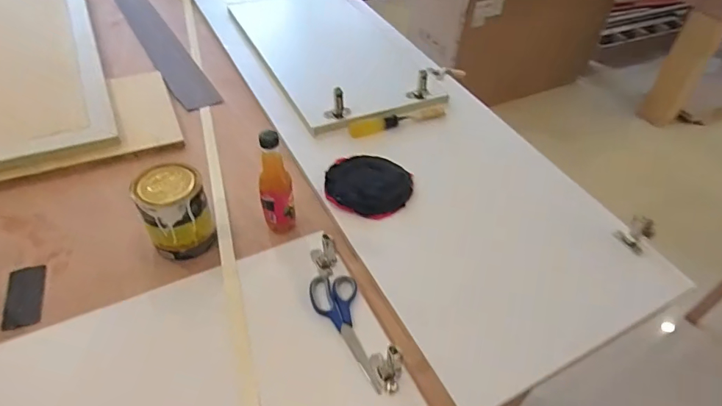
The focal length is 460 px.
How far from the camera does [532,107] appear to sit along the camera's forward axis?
2691mm

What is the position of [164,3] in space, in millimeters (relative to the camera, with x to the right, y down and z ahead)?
(-600, -609, 1486)

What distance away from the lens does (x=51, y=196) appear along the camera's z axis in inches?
34.93

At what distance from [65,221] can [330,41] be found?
0.797 m

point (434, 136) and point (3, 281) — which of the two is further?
point (434, 136)

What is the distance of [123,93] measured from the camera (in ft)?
3.612

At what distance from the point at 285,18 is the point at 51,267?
96.4cm

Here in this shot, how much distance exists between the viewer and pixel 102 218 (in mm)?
854

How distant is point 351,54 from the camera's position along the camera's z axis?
4.081 feet

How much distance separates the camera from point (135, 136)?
97.0 cm

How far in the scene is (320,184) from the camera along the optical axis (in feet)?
2.999

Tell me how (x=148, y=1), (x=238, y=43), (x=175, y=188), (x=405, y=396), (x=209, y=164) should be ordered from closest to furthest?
(x=405, y=396) < (x=175, y=188) < (x=209, y=164) < (x=238, y=43) < (x=148, y=1)

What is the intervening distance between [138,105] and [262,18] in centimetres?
51.7

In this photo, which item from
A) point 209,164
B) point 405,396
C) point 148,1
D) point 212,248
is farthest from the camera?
point 148,1

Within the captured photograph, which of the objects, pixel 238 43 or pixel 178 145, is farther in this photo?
pixel 238 43

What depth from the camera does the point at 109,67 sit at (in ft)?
3.842

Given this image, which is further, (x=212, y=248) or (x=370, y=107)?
(x=370, y=107)

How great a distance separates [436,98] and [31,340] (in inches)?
35.18

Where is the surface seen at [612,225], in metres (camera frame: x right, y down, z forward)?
(0.476, 0.043, 0.842)

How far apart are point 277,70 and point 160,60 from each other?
1.004 ft

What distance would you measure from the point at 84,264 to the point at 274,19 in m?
0.921

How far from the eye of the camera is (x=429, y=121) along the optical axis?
105.1 centimetres

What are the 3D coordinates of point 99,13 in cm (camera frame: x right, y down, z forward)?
(-73.3, -53.0, 137.4)
